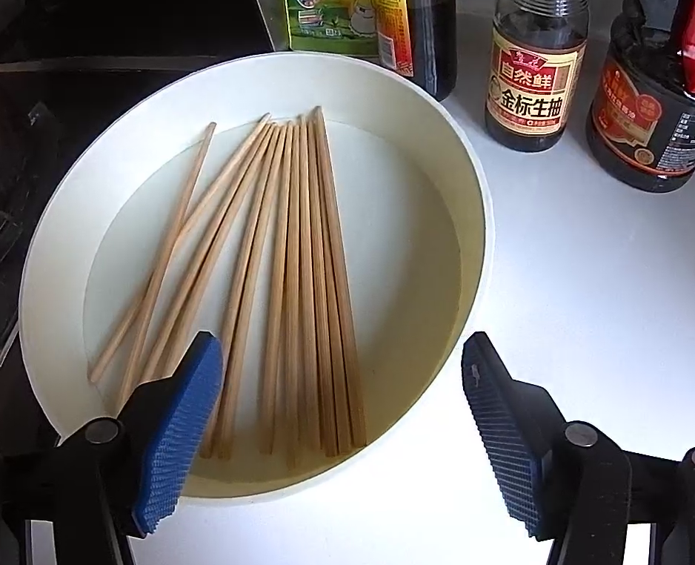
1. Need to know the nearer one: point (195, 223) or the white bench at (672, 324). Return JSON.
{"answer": "white bench at (672, 324)"}
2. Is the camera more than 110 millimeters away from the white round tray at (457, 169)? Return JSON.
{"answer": true}
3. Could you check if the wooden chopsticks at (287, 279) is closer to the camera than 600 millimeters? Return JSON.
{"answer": true}
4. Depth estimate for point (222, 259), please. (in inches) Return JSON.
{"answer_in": 11.6}
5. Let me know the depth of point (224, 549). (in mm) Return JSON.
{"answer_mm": 235}
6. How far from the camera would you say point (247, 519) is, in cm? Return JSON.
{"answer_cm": 24.2}
